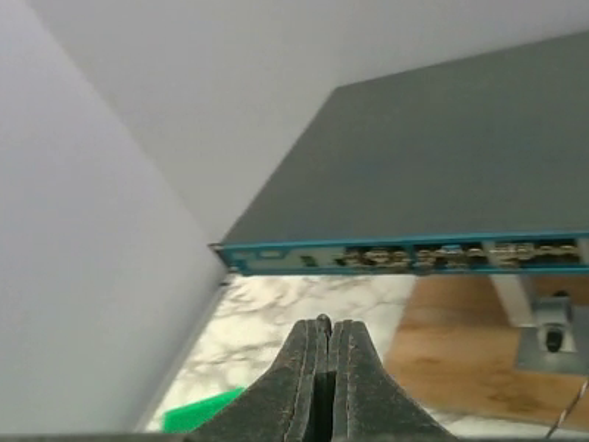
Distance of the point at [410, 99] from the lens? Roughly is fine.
25 inches.
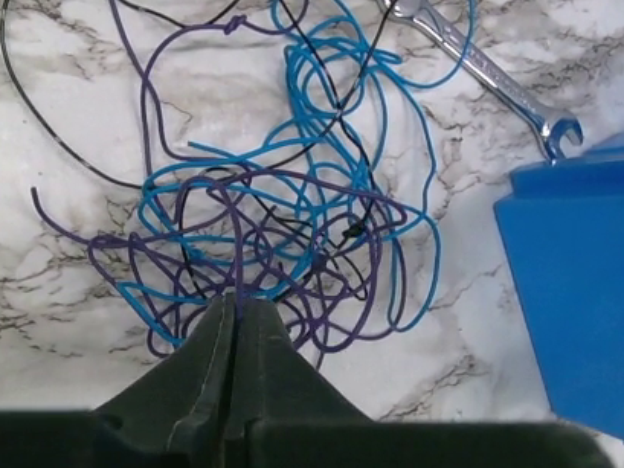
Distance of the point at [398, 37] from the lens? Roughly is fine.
11 inches.
